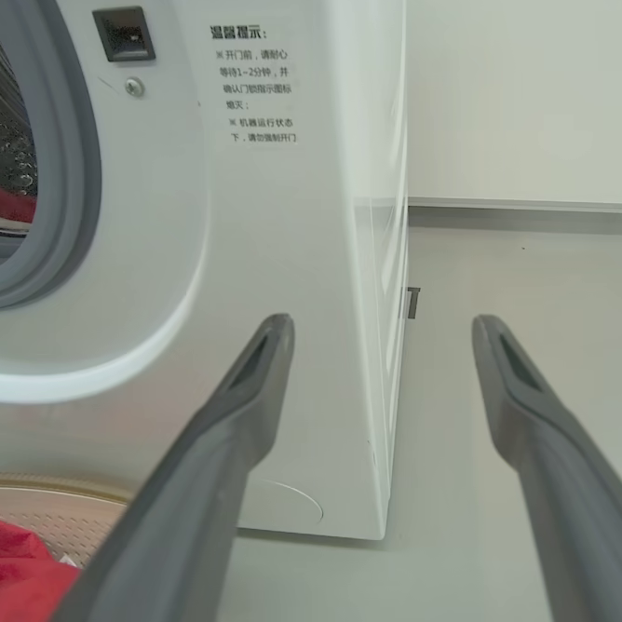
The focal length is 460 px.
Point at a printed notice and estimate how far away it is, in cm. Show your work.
Pixel: (250, 57)
Opposite edges: (211, 86), (297, 82)
Size in the image = sqrt((297 - 211)**2 + (86 - 82)**2) = 86 px
Physical size ~ 3.6 cm
Distance = focal length * physical size / size in the image = 460 * 3.6 / 86 = 19.3 cm
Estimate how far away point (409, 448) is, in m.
0.57
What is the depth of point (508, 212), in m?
1.00
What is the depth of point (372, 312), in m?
0.29
